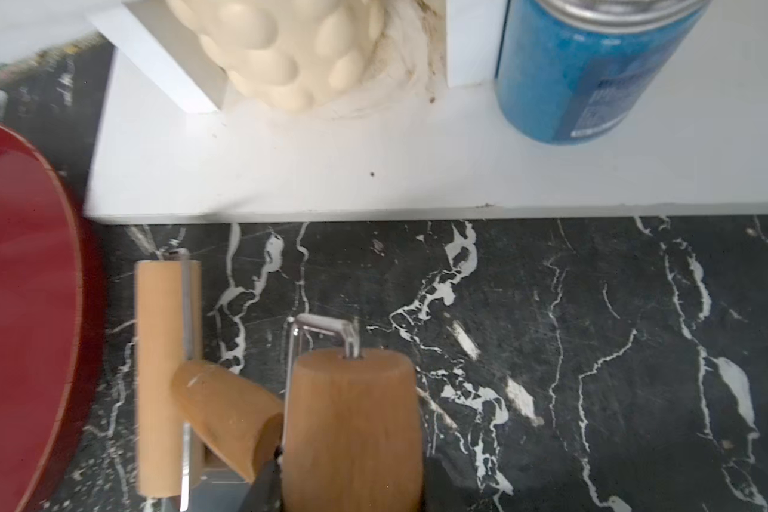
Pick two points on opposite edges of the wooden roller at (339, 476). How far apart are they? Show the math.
Real span ≈ 2.8 cm
Endpoints: (281, 476), (422, 476)
Apparent span = 422 - 281 = 141 px
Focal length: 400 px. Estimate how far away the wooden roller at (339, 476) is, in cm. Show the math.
Distance = focal length × real span / apparent span = 400 × 2.8 / 141 = 7.9 cm
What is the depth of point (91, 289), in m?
0.24
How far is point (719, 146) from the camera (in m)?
0.18
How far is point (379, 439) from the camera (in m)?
0.08
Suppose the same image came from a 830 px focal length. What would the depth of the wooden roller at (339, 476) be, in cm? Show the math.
Distance = focal length × real span / apparent span = 830 × 2.8 / 141 = 16.5 cm
